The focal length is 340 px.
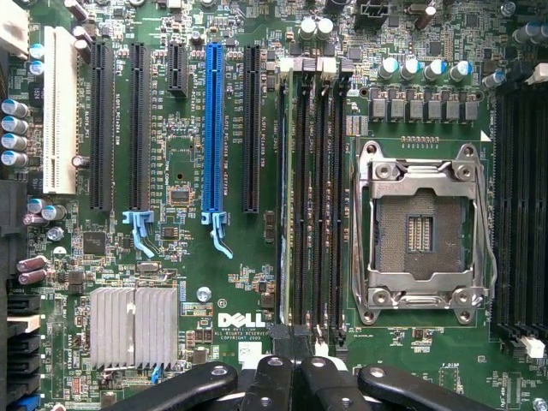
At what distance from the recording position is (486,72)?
19.2 centimetres

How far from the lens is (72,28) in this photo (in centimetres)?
18.4

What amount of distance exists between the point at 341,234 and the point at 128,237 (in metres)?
0.119

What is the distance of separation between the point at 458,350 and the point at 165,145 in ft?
0.672

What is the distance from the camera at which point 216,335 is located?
0.190 m

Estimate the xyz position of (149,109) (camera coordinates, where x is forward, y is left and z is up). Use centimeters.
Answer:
(18.6, 6.9, 5.6)

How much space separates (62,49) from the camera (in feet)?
0.571

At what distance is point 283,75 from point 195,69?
52 millimetres

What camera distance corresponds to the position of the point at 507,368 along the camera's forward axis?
0.195 metres

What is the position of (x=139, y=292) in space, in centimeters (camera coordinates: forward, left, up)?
(18.1, 7.2, -4.5)

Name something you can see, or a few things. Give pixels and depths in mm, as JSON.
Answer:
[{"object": "green motherboard", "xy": [249, 258], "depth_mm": 190}]

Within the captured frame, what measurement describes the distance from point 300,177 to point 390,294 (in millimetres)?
82

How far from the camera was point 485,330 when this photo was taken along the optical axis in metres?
0.194

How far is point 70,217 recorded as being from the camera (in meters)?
0.187

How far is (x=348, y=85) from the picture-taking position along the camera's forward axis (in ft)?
0.585
